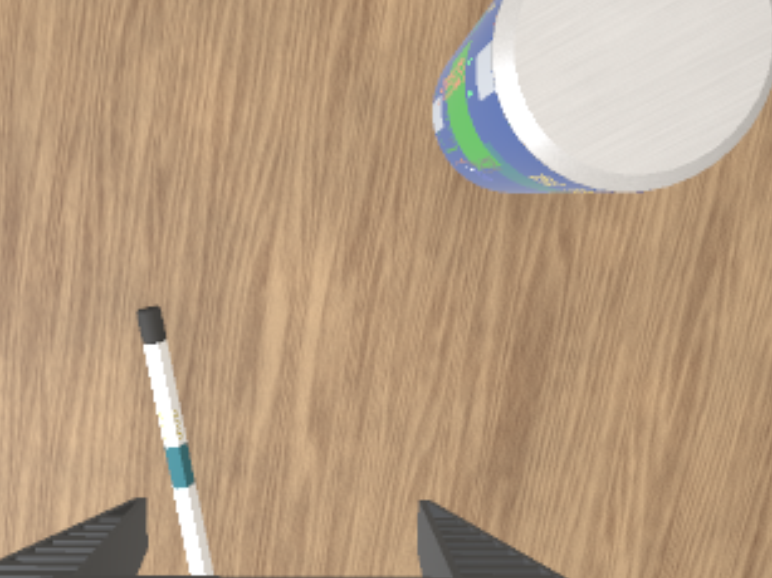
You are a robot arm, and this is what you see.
**Question:** distance left right from fingers to the pencil located at (174,438)?
(A) 2.1 in to the left
(B) 2.1 in to the right
**Answer:** A

**Question:** how far is the can located at (614,56) off the gripper centerline, left or right?
(A) 3.0 in to the right
(B) 3.0 in to the left
**Answer:** A

**Question:** Is the gripper going to be short of the pencil located at (174,438) even after moving 7 in in the direction it points?
(A) No
(B) Yes
**Answer:** A

**Question:** From the wrist camera's point of view, how high or low is the can located at (614,56) relative to the gripper's aim?
(A) 4.5 in up
(B) 4.5 in down
**Answer:** A

